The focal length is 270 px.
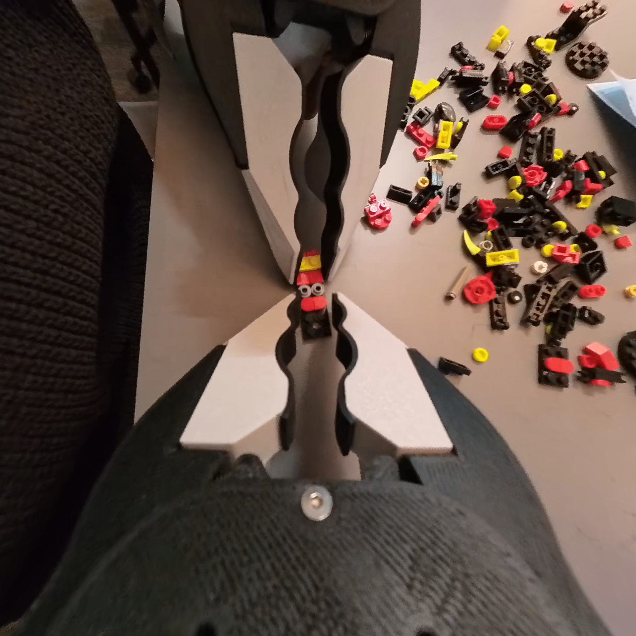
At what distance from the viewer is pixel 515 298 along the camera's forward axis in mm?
169

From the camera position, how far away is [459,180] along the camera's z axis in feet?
0.613

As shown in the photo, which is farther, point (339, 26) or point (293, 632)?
point (339, 26)

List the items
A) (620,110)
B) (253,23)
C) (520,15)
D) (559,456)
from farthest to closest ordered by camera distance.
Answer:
(520,15) → (620,110) → (559,456) → (253,23)

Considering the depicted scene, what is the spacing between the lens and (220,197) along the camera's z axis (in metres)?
0.173

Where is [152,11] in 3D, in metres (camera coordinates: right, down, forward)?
(-0.109, -0.202, 0.176)

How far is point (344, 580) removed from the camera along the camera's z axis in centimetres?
4.1

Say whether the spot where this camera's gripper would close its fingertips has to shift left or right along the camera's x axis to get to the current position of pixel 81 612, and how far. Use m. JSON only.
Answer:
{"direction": "left", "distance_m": 0.034}

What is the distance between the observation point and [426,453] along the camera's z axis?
0.062m

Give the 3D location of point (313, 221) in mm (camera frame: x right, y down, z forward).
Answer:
(-3, -63, 175)

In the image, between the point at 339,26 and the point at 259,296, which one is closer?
the point at 339,26

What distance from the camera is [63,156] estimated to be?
0.362ft

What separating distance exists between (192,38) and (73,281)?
10.3 cm

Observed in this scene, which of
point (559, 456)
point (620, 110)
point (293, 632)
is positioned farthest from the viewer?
point (620, 110)

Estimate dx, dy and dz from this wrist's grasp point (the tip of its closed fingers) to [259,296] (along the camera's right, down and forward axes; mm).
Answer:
(-36, 2, 10)

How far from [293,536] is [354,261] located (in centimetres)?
14.8

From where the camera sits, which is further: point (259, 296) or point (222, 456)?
point (259, 296)

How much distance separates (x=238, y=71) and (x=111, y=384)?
15.3cm

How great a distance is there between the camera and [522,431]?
156mm

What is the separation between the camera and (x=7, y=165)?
0.096 meters

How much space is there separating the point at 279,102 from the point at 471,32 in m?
0.227

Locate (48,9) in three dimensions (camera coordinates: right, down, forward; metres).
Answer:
(-0.116, -0.133, 0.115)

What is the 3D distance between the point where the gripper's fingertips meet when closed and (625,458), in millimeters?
204

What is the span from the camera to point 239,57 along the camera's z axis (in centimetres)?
9.3

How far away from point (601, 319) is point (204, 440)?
23.0 centimetres

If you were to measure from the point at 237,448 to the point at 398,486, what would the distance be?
3.6 centimetres

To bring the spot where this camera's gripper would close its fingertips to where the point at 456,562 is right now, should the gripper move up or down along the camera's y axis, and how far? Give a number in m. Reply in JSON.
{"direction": "down", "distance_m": 0.054}
